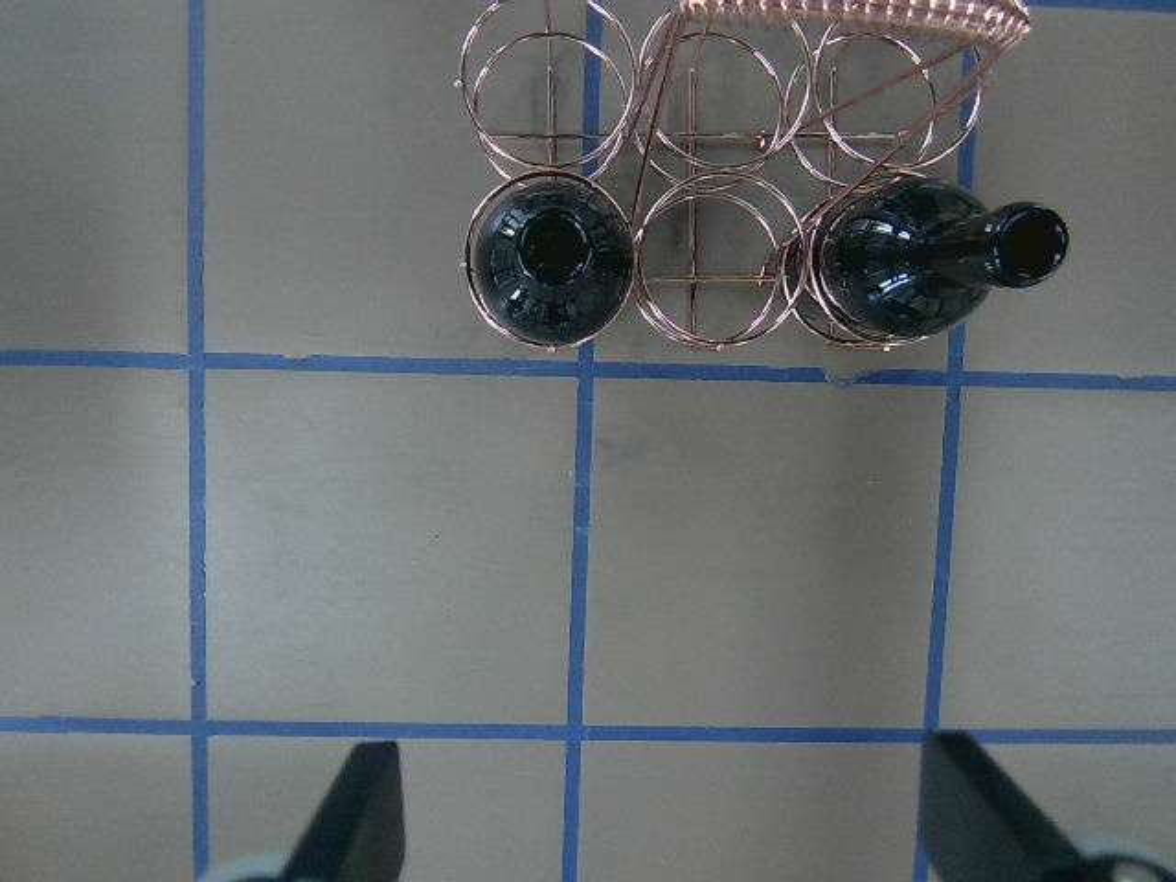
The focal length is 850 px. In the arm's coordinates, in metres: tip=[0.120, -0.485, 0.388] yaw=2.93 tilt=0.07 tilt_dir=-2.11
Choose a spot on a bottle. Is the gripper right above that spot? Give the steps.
Bottle: at (912, 252)
Spot straight below the gripper: (600, 512)
Gap right in the picture ≈ 0.128 m
Gap up in the picture ≈ 0.129 m
Picture right, in the arm's axes = (cos(yaw), sin(yaw)) = (cos(2.93), sin(2.93)) = (-0.978, 0.210)
Picture up, in the arm's axes = (-sin(yaw), cos(yaw)) = (-0.210, -0.978)
Move = gap right · picture right + gap up · picture up = 0.128 · (-0.978, 0.210) + 0.129 · (-0.210, -0.978) = (-0.152, -0.099) m
New position = tip + move = (0.120, -0.485) + (-0.152, -0.099) = (-0.032, -0.584) m
Distance to move = √((-0.152)² + (-0.099)²) = 0.181 m
Lined up (within 0.02 m)? 0.181 ≥ 0.02, so no
